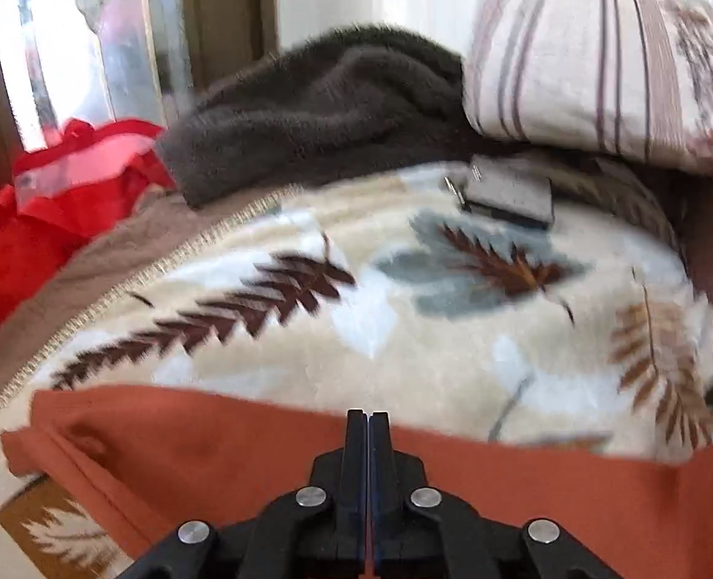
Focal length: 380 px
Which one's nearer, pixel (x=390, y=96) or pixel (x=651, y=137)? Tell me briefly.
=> pixel (x=651, y=137)
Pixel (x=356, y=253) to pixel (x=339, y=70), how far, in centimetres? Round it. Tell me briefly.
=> Around 20 cm.
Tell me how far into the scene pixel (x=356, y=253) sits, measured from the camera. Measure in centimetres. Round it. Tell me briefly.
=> 28 cm, roughly.
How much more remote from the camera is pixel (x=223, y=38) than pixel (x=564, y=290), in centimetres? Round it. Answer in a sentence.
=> The gap is 38 cm.
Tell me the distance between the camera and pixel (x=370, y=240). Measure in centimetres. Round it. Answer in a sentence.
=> I'd say 29 cm.
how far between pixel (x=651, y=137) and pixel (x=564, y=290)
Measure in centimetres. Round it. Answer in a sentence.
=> It comes to 14 cm.
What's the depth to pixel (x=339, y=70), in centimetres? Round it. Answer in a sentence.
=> I'd estimate 33 cm.
